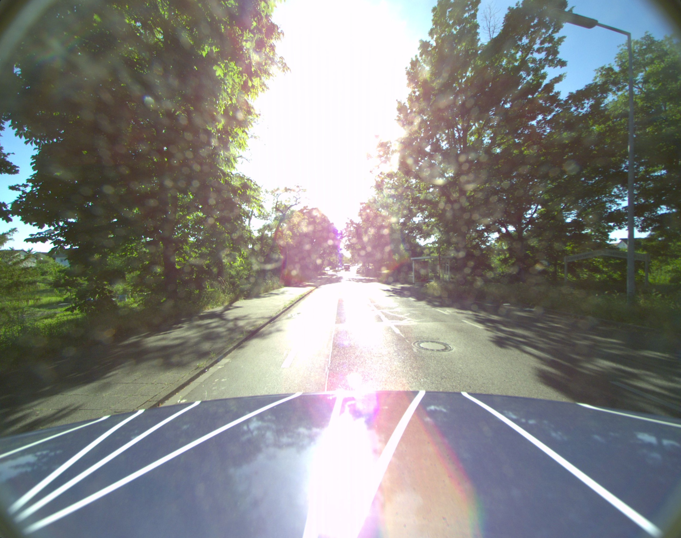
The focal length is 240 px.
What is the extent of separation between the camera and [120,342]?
538cm

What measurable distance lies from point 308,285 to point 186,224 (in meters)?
13.5

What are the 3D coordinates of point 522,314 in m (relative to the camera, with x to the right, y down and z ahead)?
(6.30, 1.50, 8.32)

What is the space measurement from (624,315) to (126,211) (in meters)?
13.2

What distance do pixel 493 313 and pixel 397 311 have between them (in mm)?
3438

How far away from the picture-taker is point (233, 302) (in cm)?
1140

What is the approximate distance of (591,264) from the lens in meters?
18.1

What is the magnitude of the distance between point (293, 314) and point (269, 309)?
139cm

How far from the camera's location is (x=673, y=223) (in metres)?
10.7

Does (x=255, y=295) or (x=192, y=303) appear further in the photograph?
(x=255, y=295)

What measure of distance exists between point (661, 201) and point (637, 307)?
6.08 m

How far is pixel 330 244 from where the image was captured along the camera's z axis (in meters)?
43.4

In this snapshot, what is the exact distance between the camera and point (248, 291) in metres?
13.2

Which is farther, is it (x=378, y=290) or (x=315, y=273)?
(x=315, y=273)

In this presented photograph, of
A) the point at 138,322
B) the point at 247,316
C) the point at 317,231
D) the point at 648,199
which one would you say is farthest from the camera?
the point at 317,231

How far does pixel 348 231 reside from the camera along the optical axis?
47.8 metres

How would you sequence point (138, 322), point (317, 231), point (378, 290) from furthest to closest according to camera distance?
point (317, 231) → point (378, 290) → point (138, 322)

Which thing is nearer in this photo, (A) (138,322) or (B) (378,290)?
(A) (138,322)

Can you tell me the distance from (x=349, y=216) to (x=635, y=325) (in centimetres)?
4462

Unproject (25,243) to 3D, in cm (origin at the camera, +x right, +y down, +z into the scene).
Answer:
(-877, -77, 662)

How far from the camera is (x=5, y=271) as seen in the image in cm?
906

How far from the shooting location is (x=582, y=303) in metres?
7.33

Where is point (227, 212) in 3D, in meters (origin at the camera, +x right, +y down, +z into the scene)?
(-3.76, -1.94, 7.85)
